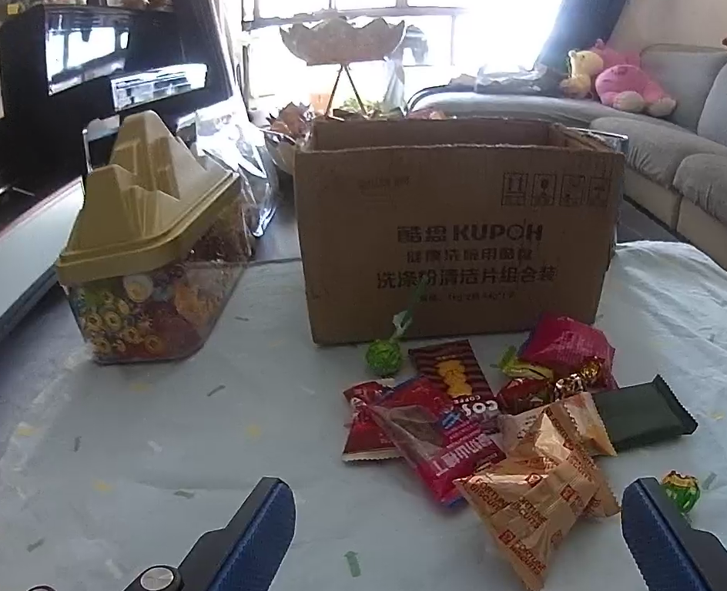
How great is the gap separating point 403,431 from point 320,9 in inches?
171.01

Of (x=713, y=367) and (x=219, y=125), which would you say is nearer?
(x=713, y=367)

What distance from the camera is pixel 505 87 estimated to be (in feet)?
6.680

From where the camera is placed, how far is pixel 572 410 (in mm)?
242

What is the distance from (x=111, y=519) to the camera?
23.1cm

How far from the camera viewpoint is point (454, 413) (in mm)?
268

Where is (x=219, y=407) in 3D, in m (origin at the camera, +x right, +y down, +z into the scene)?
(-0.103, 0.074, 0.315)

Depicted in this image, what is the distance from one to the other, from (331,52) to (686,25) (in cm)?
266.4

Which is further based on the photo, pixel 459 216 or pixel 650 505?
pixel 459 216

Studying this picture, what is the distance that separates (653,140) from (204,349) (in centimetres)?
158.2

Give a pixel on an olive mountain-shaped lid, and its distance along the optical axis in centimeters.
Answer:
(154,199), 34.4 centimeters

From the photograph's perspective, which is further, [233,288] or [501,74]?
[501,74]

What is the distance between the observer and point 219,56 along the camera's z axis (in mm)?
2415

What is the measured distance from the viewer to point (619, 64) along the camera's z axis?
219.3 centimetres

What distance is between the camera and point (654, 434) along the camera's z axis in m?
0.242

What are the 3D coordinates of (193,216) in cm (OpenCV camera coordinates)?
(-14.2, -6.8, 37.4)

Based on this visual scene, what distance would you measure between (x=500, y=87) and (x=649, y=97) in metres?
0.772

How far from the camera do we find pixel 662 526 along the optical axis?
0.073 meters
